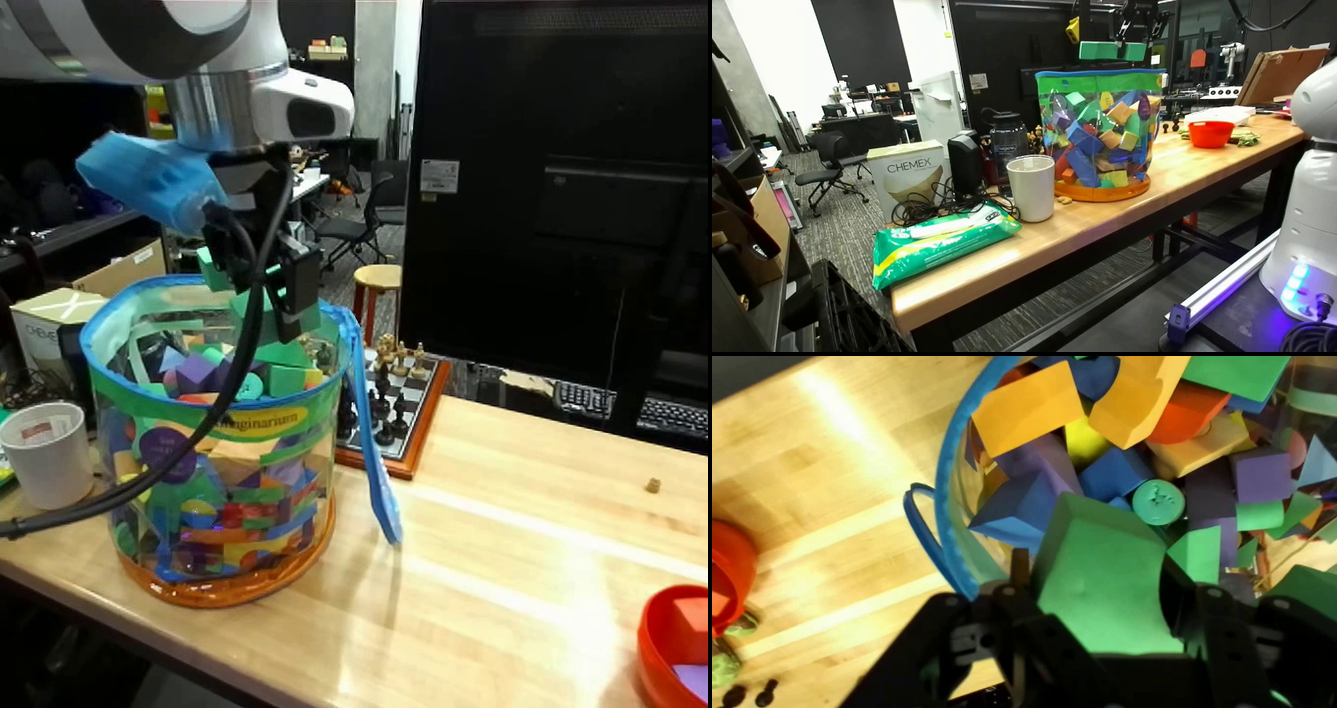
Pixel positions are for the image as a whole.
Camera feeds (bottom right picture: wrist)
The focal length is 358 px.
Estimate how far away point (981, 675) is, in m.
0.621
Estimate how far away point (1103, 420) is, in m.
0.275
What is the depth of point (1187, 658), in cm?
9.5
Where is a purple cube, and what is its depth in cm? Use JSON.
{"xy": [1261, 475], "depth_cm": 27.7}
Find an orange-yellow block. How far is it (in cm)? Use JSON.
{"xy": [1027, 414], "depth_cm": 23.0}
